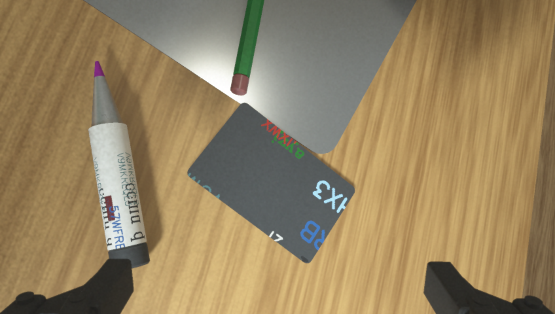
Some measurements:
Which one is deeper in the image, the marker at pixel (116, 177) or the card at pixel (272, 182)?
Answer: card
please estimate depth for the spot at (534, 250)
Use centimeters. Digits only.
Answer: 138
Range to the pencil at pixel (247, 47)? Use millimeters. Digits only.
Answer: 225
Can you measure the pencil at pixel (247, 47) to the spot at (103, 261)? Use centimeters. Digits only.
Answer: 14
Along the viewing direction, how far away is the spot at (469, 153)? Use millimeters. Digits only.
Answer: 265
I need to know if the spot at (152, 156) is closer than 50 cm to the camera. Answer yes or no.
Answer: yes
